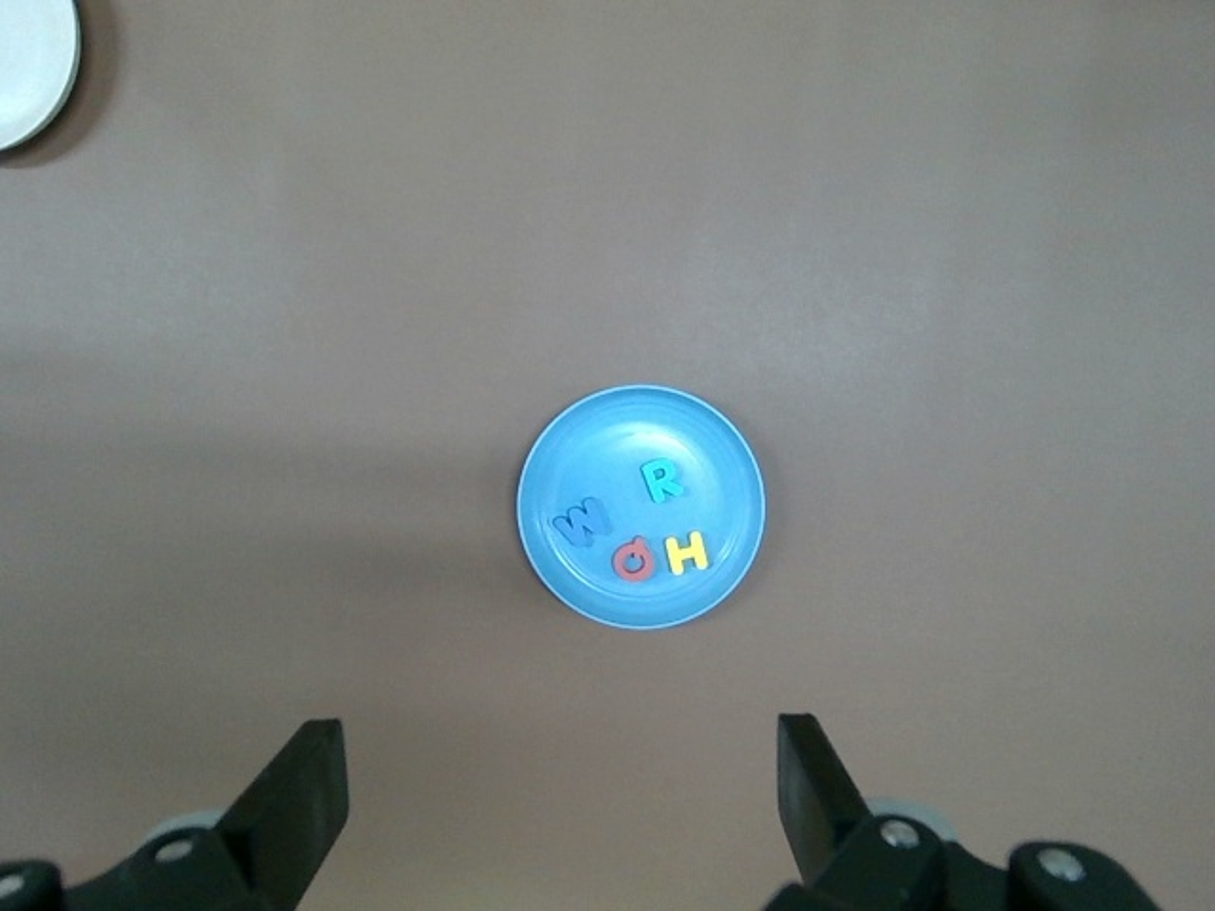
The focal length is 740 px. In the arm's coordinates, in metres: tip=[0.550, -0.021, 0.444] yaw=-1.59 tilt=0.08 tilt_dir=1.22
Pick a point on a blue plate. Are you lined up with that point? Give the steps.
Blue plate: pixel (638, 484)
Spot straight below the gripper: (635, 482)
Gap right in the picture ≈ 0.003 m
Gap up in the picture ≈ -0.002 m
Picture right, in the arm's axes = (cos(yaw), sin(yaw)) = (cos(-1.59), sin(-1.59)) = (-0.019, -1.000)
Picture up, in the arm's axes = (-sin(yaw), cos(yaw)) = (1.000, -0.019)
Move = gap right × picture right + gap up × picture up = 0.003 × (-0.019, -1.000) + (-0.002) × (1.000, -0.019) = (-0.002, -0.003) m
Goal = tip + move = (0.550, -0.021) + (-0.002, -0.003) = (0.548, -0.024) m
Length of the move = √((-0.002)² + (-0.003)²) = 0.004 m
Lined up (within 0.02 m)? 0.004 < 0.02, so yes
